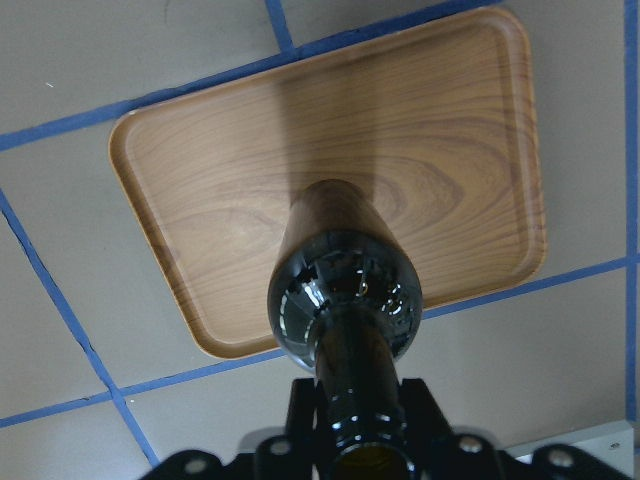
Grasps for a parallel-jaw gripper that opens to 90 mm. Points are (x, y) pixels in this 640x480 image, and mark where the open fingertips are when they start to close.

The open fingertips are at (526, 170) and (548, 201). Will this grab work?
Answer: No

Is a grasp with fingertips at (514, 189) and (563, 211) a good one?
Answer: No

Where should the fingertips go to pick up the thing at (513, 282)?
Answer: [[510, 213], [568, 187]]

